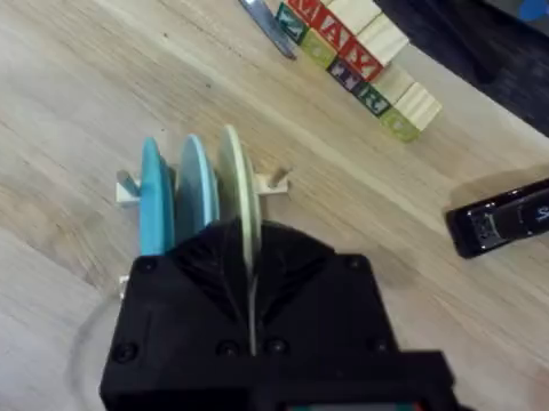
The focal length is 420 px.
<question>Need depth of point x=46, y=128 from the camera. Reply in plain English.</question>
<answer>The camera is separated from point x=46, y=128 by 30.3 cm.</answer>
<question>What is the depth separation between point x=117, y=217 and point x=530, y=258, the farther of the two? Reply in plain English.</question>
<answer>The range offset of point x=530, y=258 beyond point x=117, y=217 is 6.7 cm.</answer>
<question>Give the 3D distance separating point x=530, y=258 and point x=8, y=140. Reply in plain English.</question>
<answer>Measured in 3D, the distance from point x=530, y=258 to point x=8, y=140 is 43.1 cm.</answer>
<question>From the camera's point of view, which is nearer: point x=426, y=41 or point x=474, y=105? Reply in plain English.</question>
<answer>Comparing point x=426, y=41 with point x=474, y=105, the nearer to the camera is point x=474, y=105.</answer>
<question>Give me the depth of point x=8, y=140. Reply in plain English.</question>
<answer>In camera coordinates, point x=8, y=140 has a depth of 29.6 cm.</answer>
<question>Tell me the distance from the viewpoint to point x=61, y=125. Reply in plain English.</question>
<answer>From the lens, point x=61, y=125 is about 30.5 cm away.</answer>
<question>Could you tell me how far apart point x=46, y=128 and point x=474, y=105 really are? Reply in plain English.</question>
<answer>The Euclidean distance from point x=46, y=128 to point x=474, y=105 measures 35.7 cm.</answer>
